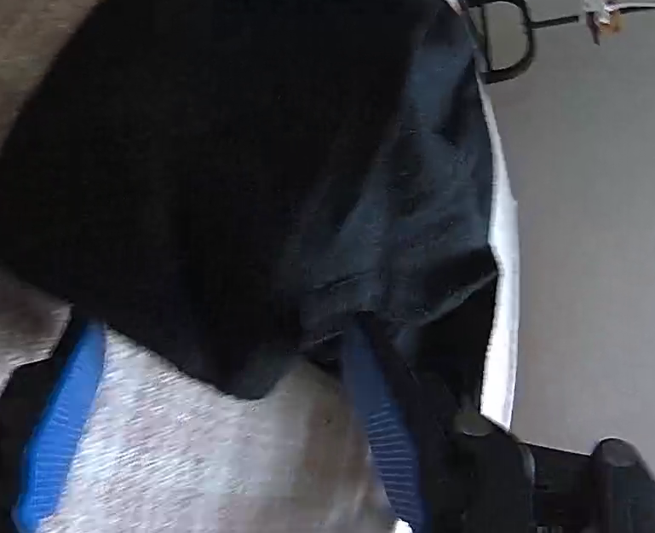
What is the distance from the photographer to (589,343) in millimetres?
1207

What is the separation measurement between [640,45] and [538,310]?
973 mm

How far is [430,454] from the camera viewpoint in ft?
0.258

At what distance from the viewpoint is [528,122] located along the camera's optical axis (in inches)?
61.39

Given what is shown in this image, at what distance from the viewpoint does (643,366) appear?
1.112 meters

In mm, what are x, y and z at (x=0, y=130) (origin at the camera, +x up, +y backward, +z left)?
(31, -104, 78)

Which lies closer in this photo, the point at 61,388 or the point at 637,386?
the point at 61,388

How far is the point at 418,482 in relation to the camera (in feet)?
0.243

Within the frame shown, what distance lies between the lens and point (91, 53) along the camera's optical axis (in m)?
0.117

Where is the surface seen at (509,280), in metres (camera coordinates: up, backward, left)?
(-0.029, -0.769, -0.280)

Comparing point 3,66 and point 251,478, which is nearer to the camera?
point 3,66

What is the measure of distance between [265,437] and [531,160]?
1513mm

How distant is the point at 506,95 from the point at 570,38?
13.53 inches

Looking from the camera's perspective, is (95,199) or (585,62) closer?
(95,199)

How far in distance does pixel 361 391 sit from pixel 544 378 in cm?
128.0

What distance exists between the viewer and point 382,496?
0.303 meters

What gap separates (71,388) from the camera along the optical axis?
88mm

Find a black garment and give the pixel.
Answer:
(236, 126)
